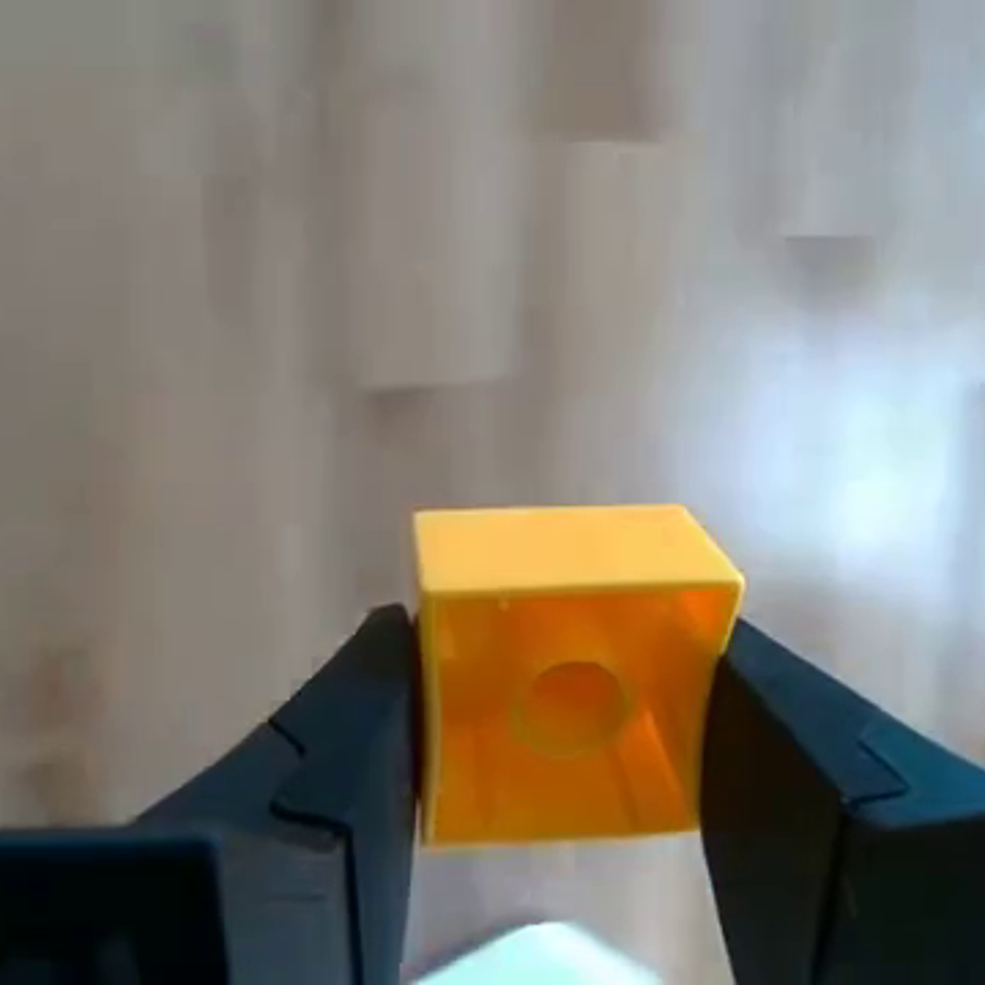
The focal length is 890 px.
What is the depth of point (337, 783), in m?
0.07
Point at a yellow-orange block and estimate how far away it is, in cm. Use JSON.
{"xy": [581, 597], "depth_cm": 8.6}
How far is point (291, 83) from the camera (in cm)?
15.0
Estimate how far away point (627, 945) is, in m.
0.24
